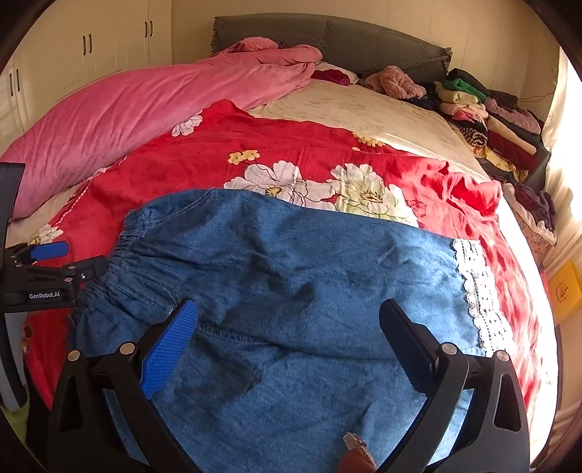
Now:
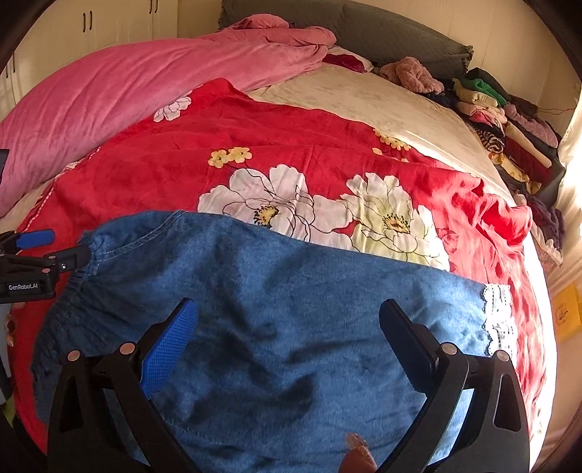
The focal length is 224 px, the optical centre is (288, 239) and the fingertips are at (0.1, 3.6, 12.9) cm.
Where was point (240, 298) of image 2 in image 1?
[260, 236]
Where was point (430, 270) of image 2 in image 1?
[398, 224]
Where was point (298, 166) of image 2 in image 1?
[293, 161]
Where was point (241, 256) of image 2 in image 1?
[259, 212]
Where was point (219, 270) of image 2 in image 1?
[245, 221]
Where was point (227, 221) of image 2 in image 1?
[247, 193]
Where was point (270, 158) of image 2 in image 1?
[272, 157]
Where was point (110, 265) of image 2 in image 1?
[157, 229]
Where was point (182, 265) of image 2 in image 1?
[218, 220]
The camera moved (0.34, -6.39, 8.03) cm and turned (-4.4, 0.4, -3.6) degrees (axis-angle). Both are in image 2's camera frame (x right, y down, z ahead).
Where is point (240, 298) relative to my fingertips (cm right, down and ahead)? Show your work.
In image 1: (260, 236)
Lens distortion: small
With the camera's turn undone = (260, 236) rotated by (4.4, -0.4, 3.6) degrees = (259, 217)
Disparity in y = 217 - 298 = -81 px
Pixels from centre = 217 - 239 = -22 px
Depth = (focal length × move down - pixels from centre × move ahead) / disparity = (224 × (-6.39) - (-22) × 8.03) / (-81) = (-1431.36 - (-176.66)) / (-81) = -1254.7 / (-81) = 15.5 cm
Right of the camera ≈ -3.5 cm
Down from the camera ≈ 4.2 cm
From the fingertips = (right, down, depth) - fingertips = (-3.5, 4.2, 15.5) - (0.1, 3.6, 12.9) = (-3.6, 0.6, 2.6) cm
Between the fingers? no
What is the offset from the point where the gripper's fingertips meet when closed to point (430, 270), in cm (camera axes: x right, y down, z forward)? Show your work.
In image 1: (398, 224)
Lens distortion: too large to triangulate
Depth by eye ≈ 19.8 cm
Right of the camera ≈ 14.7 cm
Down from the camera ≈ 3.3 cm
From the fingertips = (right, down, depth) - fingertips = (14.7, 3.3, 19.8) - (0.1, 3.6, 12.9) = (14.6, -0.3, 6.9) cm
Between the fingers? no
